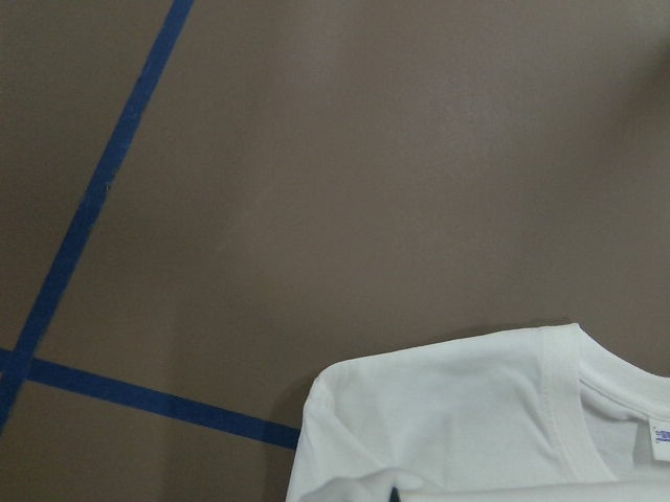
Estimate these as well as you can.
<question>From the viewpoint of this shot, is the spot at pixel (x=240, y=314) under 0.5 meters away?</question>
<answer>Yep.</answer>
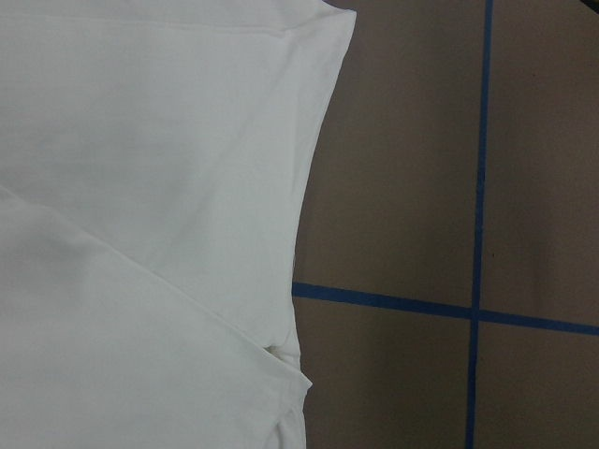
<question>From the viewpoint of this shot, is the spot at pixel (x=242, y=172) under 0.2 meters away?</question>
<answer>Nope.</answer>
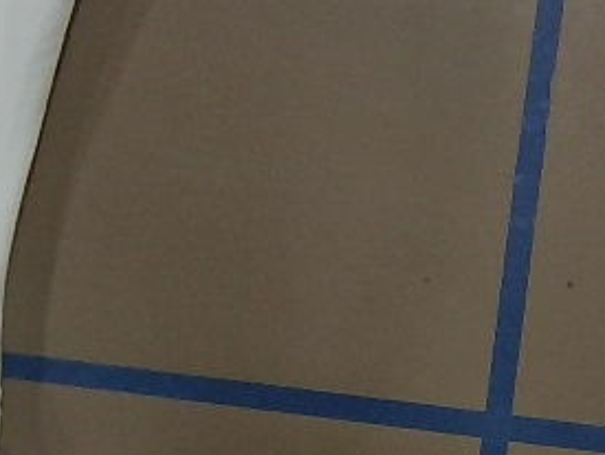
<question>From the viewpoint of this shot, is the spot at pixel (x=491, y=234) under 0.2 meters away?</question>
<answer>Nope.</answer>
